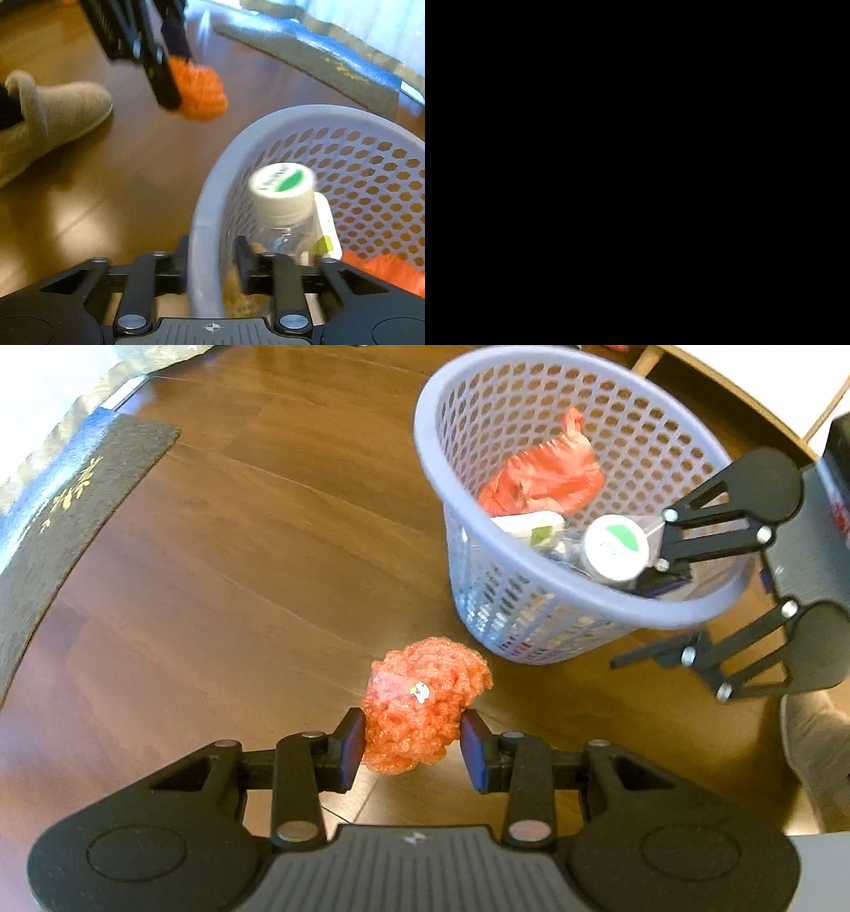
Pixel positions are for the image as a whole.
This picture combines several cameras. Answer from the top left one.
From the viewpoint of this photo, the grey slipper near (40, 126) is fourteen inches away.
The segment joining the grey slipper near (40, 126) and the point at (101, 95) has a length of six inches.
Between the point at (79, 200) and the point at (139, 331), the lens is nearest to the point at (139, 331).
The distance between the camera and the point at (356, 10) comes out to twenty-nine inches.
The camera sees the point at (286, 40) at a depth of thirty-two inches.
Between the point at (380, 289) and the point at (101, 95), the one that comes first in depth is the point at (380, 289).
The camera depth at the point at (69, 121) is sixteen inches.
